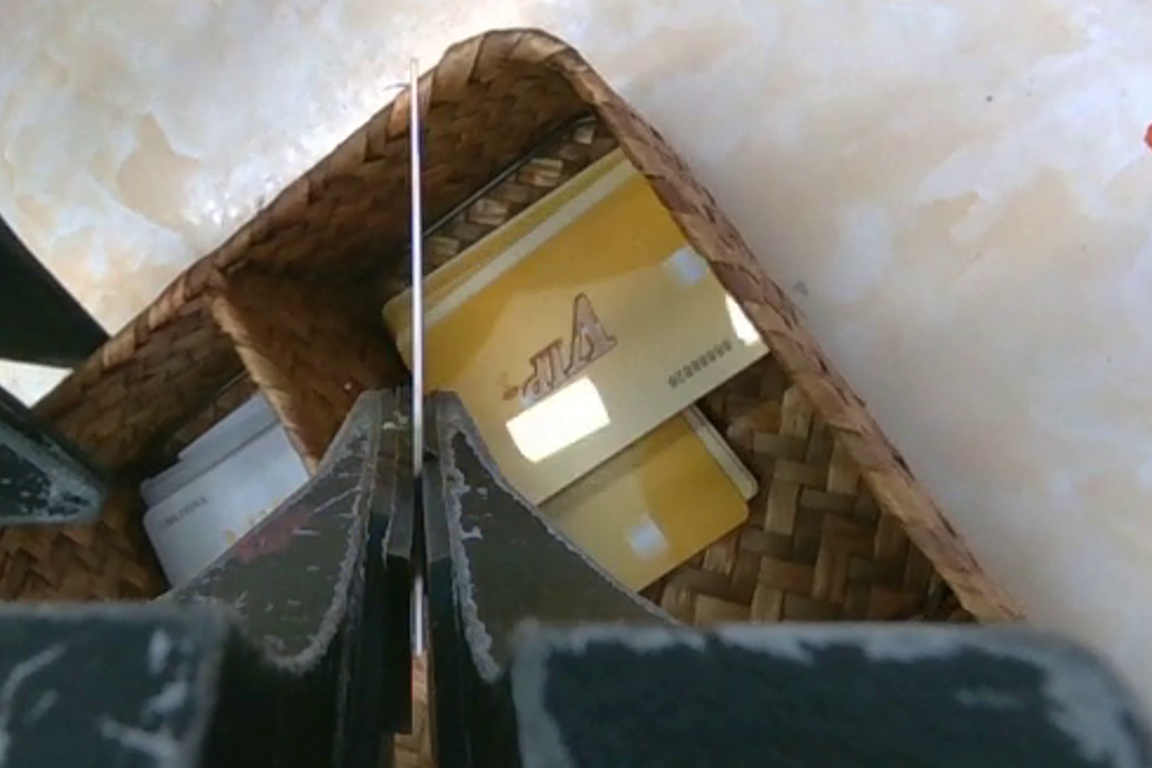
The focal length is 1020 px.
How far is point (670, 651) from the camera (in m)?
0.033
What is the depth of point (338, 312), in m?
0.282
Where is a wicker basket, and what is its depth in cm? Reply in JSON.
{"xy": [849, 550], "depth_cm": 24.9}
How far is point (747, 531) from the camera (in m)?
0.258
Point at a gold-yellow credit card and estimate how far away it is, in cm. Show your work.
Location: (592, 330)
Endpoints: (503, 227), (643, 434)
Size in the image = sqrt((643 - 503)**2 + (434 - 227)**2) = 250 px
True size ~ 6.6 cm
Distance = focal length * true size / size in the image = 1020 * 6.6 / 250 = 26.9 cm
